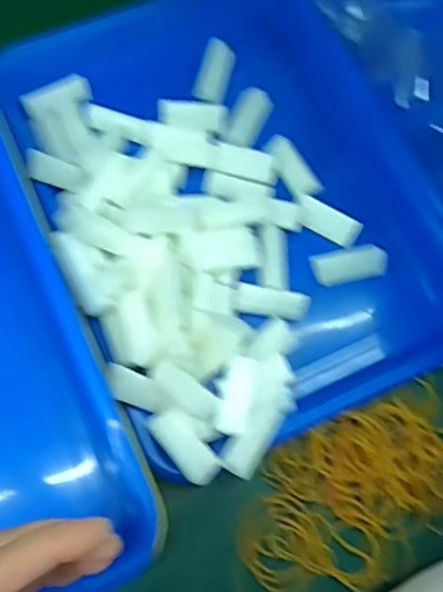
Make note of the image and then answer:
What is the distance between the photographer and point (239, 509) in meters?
0.360

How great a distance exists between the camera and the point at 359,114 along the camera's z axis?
43.2cm

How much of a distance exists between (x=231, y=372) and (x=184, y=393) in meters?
0.031

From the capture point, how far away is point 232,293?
38.7cm

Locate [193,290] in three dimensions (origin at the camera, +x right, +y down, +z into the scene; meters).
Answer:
(-0.019, -0.003, 0.379)

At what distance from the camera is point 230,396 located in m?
0.343

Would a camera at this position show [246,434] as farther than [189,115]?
No

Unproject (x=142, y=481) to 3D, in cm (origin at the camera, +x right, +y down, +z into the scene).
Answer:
(-4.3, 9.9, 30.4)

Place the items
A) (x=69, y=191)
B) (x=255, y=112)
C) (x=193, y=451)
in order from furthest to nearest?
(x=255, y=112) → (x=69, y=191) → (x=193, y=451)

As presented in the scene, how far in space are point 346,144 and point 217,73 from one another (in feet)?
0.370

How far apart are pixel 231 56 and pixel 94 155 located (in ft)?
0.456

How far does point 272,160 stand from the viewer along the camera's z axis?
42.5cm

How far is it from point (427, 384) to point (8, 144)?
0.324 meters

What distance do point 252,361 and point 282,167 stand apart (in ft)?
0.506

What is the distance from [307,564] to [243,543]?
0.041 m

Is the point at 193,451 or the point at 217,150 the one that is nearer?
the point at 193,451

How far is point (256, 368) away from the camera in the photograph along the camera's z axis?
0.350 meters

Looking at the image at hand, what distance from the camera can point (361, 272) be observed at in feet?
1.332

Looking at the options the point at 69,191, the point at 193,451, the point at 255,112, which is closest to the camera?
the point at 193,451

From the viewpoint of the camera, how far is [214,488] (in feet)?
1.201

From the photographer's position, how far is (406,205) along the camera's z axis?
0.417 metres

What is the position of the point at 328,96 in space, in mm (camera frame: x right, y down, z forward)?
(82, -154, 453)

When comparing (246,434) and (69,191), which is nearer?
(246,434)
